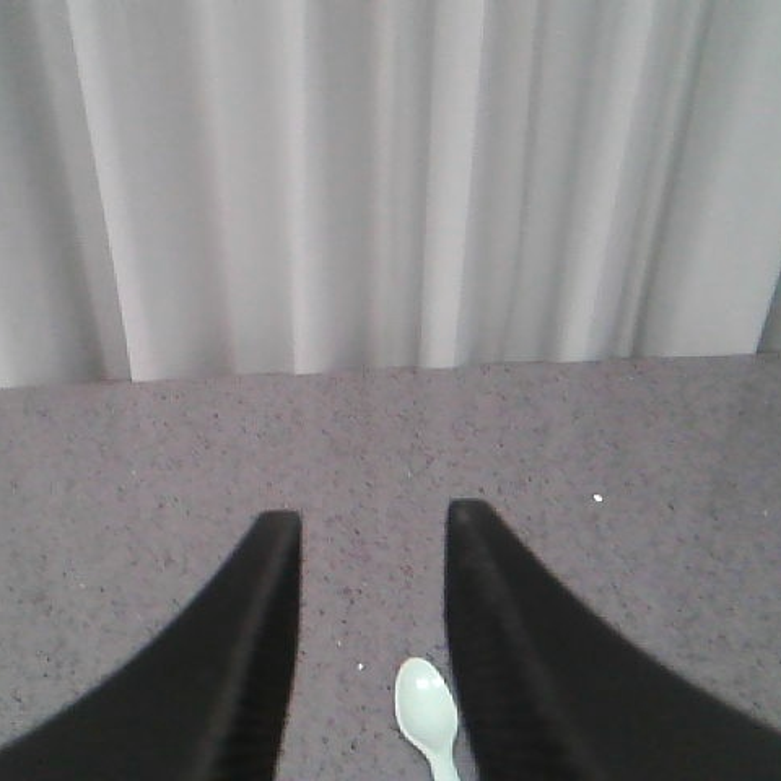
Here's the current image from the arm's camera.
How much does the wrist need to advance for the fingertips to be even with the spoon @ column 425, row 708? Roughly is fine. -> about 240 mm
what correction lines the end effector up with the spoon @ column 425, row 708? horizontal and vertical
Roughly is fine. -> right by 35 mm and down by 267 mm
